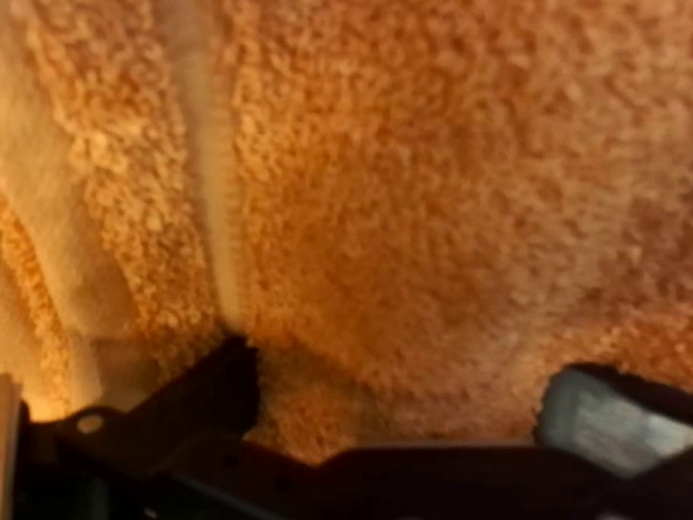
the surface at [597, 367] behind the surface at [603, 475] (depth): 0.036 metres.
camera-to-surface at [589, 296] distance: 0.112 metres.
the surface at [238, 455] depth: 0.084 metres.
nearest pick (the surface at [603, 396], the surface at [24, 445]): The surface at [24, 445].
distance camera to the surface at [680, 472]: 0.080 metres.
